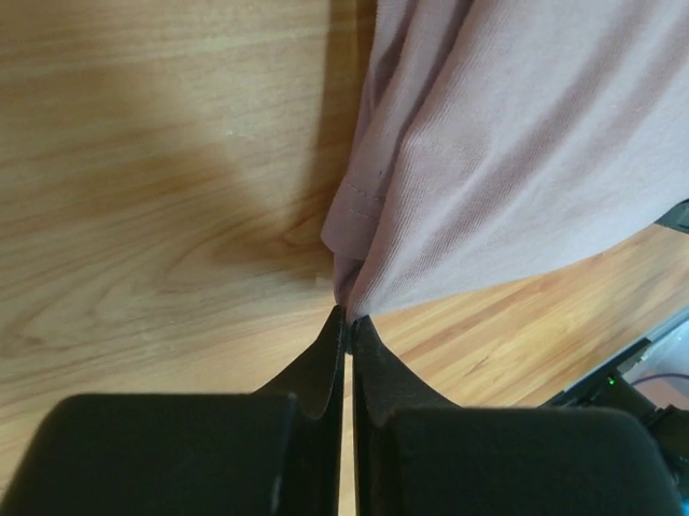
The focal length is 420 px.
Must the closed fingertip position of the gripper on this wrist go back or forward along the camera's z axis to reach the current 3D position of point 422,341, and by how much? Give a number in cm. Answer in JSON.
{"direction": "forward", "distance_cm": 7.5}

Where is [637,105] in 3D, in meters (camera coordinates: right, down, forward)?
(0.114, -0.062, 0.166)

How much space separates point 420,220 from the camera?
135 millimetres

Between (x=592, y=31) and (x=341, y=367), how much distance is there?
130mm

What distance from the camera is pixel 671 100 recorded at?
0.570ft

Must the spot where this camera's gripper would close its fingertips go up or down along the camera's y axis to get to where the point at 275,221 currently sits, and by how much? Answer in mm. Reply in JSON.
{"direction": "up", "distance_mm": 32}

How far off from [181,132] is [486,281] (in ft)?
0.464

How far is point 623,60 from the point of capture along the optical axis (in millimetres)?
146

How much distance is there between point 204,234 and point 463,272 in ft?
0.343

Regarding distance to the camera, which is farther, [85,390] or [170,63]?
[85,390]

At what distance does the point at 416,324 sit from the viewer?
8.21 inches

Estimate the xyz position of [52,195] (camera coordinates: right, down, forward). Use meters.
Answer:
(-0.065, -0.014, 0.090)

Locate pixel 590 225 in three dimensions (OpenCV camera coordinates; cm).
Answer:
(11.8, -1.8, 20.6)

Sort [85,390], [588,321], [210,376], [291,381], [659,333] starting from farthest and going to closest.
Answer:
[659,333], [588,321], [210,376], [85,390], [291,381]

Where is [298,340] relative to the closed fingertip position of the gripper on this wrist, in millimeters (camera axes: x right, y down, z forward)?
(-20, 11, 18)

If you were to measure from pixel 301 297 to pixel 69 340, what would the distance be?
0.071m

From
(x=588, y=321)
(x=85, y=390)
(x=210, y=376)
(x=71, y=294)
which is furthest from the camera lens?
(x=588, y=321)

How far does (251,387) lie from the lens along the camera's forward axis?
16.9cm

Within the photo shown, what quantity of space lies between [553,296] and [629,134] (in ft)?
0.455

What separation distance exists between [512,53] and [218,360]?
5.40 inches

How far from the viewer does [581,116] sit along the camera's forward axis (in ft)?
0.495

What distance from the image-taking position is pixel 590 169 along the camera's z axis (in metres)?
0.175

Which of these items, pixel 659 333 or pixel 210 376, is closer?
pixel 210 376

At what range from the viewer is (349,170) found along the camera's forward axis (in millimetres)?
126

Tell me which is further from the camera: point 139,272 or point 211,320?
point 211,320

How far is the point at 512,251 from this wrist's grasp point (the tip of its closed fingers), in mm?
85

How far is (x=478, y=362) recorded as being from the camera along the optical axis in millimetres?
289
